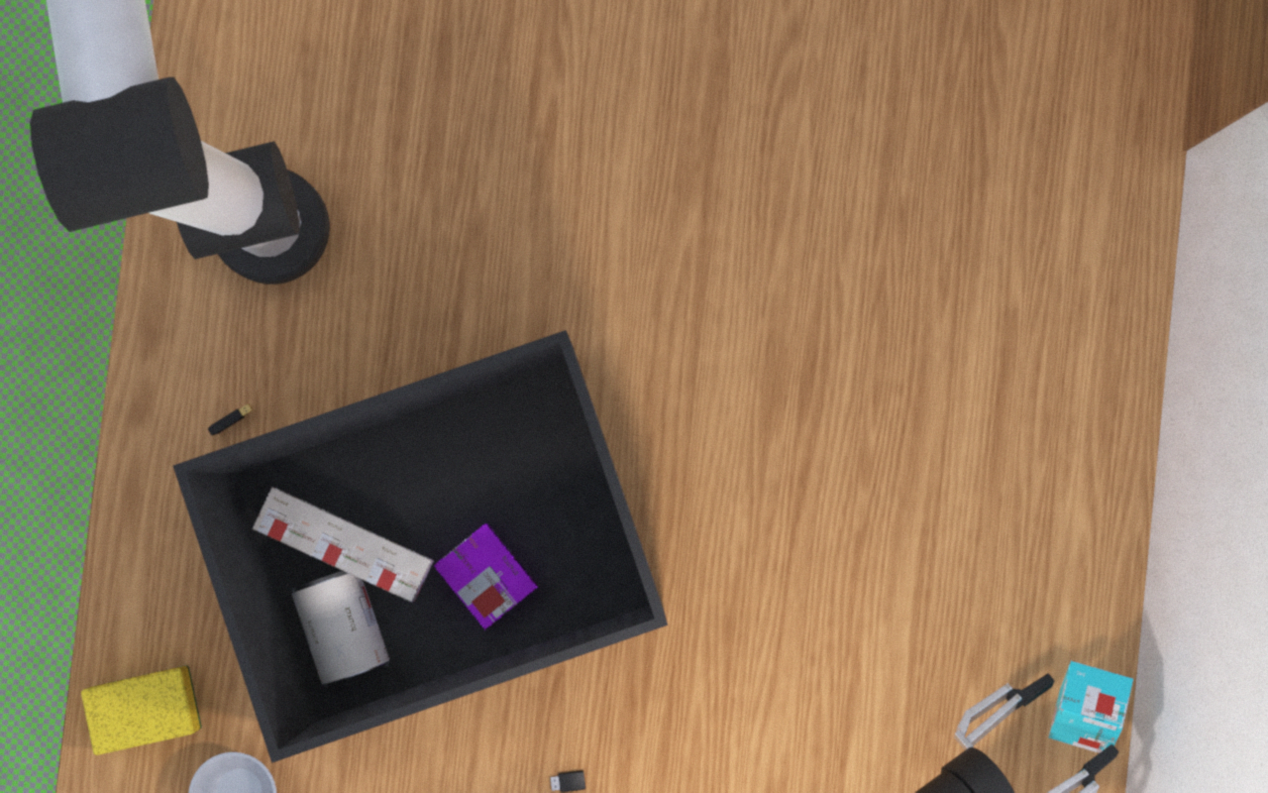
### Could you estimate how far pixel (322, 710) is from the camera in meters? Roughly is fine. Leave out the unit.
2.0

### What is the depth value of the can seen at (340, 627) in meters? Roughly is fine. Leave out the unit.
1.9

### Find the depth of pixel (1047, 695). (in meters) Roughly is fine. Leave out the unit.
2.0

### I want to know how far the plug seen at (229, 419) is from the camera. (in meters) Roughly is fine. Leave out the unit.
2.0

